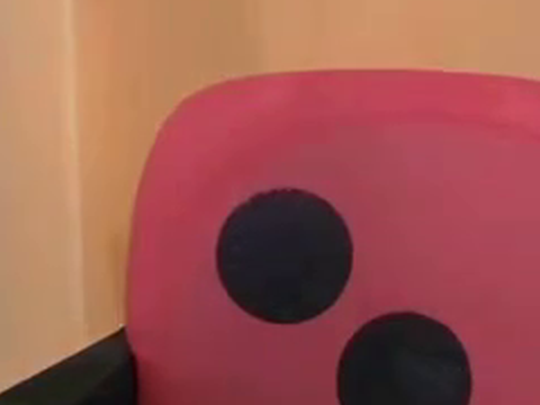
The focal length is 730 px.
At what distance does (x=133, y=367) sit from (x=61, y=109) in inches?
4.74

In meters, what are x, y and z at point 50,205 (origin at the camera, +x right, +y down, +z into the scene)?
(-0.057, 0.001, 0.198)

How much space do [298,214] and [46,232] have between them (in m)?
0.124

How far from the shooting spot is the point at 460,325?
0.288 ft

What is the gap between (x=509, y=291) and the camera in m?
0.087

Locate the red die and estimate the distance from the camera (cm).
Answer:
(415, 338), 8.8 cm

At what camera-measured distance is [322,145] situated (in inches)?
3.56

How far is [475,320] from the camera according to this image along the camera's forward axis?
8.8cm

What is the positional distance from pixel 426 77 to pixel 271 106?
20mm

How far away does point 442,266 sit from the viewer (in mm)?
88

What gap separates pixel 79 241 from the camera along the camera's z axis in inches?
7.86

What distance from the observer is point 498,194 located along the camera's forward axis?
88 millimetres

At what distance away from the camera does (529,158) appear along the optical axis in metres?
0.088

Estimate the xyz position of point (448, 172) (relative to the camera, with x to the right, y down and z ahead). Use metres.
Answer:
(0.022, -0.004, 0.089)

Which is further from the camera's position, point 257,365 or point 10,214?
point 10,214

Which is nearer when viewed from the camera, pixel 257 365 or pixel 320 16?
pixel 257 365
